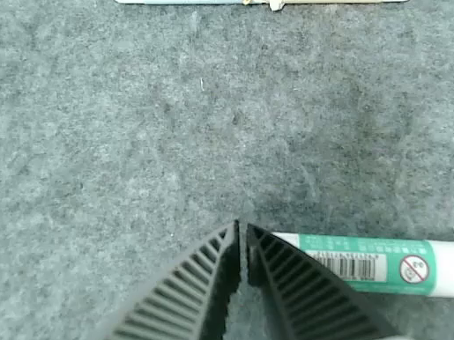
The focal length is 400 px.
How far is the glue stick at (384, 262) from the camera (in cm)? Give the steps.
Real size ≈ 1.8 cm
Edges: (383, 291), (386, 239)
Apparent size = √((386 − 383)² + (291 − 239)²) = 52 px
Depth = focal length × real size / apparent size = 400 × 1.8 / 52 = 13.8 cm
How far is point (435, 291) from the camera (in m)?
0.137
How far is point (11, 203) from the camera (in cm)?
15.6
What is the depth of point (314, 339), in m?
0.081
